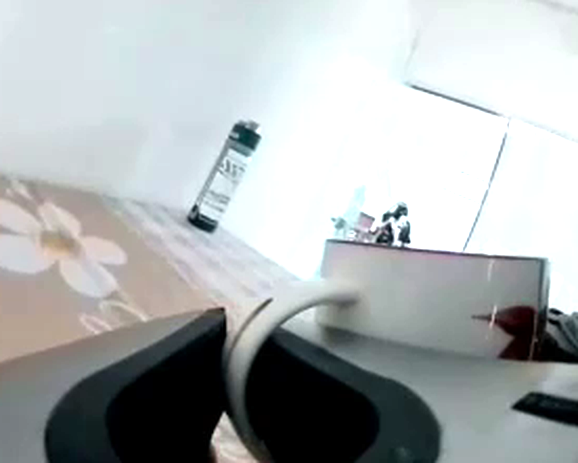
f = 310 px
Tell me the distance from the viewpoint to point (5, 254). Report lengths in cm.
about 21.7 centimeters

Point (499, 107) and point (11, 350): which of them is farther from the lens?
point (499, 107)

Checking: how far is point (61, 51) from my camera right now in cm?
about 31.4 centimeters

